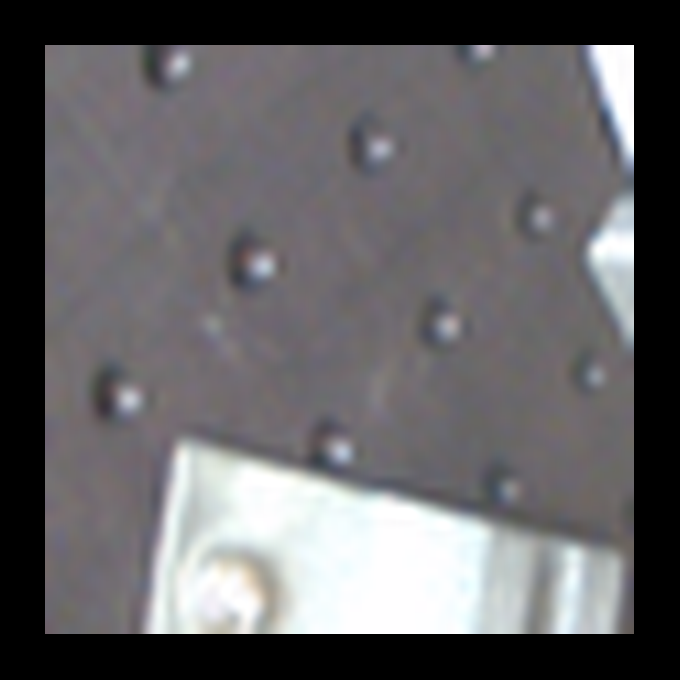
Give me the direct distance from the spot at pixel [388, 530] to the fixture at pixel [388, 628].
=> roughly 11 millimetres
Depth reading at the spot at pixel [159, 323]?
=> roughly 154 millimetres
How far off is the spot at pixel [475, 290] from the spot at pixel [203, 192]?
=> roughly 50 millimetres
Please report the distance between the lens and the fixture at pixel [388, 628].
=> roughly 166 millimetres
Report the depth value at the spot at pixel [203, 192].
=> roughly 157 millimetres
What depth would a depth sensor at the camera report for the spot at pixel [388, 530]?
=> roughly 169 millimetres
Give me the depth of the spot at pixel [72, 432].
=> roughly 148 millimetres
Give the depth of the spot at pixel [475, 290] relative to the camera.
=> roughly 184 millimetres
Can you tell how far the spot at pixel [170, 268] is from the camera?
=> roughly 155 millimetres
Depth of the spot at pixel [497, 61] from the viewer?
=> roughly 186 millimetres
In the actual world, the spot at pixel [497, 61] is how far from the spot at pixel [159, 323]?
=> roughly 68 millimetres
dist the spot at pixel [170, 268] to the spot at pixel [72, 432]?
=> roughly 22 millimetres
